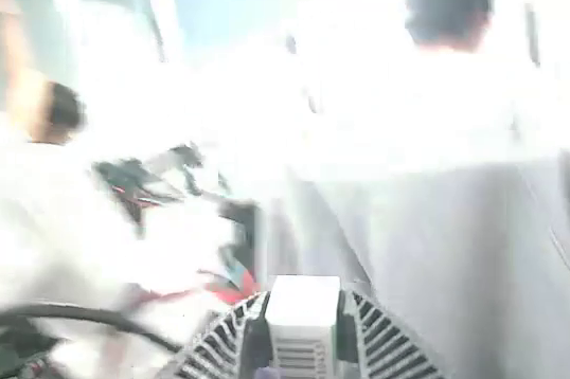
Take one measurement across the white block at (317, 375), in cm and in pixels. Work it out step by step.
True size ≈ 1.6 cm
Opposite edges: (280, 377), (341, 375)
Size in the image = √((341 - 280)² + (377 - 375)²) = 61 px
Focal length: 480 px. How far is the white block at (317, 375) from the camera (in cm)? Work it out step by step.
Distance from the camera = focal length · true size / size in the image = 480 · 1.6 / 61 = 12.6 cm
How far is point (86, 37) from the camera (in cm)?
263.9
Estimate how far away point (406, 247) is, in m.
0.51
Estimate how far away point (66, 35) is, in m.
2.60
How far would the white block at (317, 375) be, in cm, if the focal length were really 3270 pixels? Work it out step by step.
Distance from the camera = focal length · true size / size in the image = 3270 · 1.6 / 61 = 85.8 cm
